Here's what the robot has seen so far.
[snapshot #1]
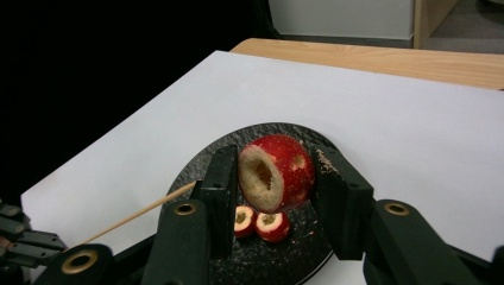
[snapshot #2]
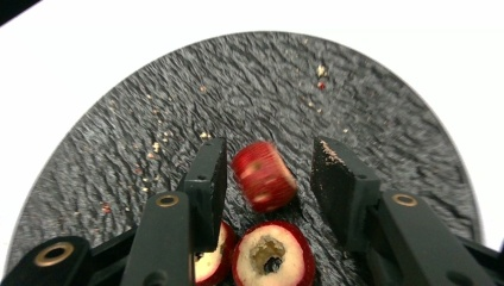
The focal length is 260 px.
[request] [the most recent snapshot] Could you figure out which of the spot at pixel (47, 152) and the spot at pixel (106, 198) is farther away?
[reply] the spot at pixel (47, 152)
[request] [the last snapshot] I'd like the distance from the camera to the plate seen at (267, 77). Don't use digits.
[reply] fifteen centimetres
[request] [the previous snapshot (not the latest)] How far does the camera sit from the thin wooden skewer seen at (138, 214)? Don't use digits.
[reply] thirty-three centimetres
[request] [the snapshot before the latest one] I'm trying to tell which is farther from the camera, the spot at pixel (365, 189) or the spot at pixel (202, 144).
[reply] the spot at pixel (202, 144)
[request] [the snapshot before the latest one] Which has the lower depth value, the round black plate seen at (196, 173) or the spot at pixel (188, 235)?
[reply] the spot at pixel (188, 235)
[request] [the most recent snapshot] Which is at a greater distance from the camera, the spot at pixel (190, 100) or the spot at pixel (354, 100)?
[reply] the spot at pixel (190, 100)
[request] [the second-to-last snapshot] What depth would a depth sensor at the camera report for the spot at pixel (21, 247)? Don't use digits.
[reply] twenty-two centimetres
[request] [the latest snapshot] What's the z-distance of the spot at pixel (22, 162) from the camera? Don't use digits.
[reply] nineteen centimetres
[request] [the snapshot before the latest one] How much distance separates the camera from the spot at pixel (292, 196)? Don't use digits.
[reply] nine centimetres
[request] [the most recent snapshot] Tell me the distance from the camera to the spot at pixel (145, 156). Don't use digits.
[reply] fifteen centimetres
